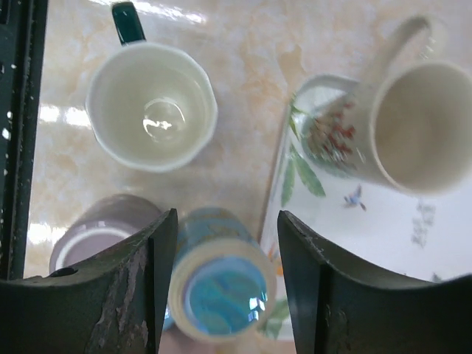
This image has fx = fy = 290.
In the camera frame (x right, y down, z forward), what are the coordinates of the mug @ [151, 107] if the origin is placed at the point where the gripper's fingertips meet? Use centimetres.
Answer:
(-8.2, -9.4, 14.4)
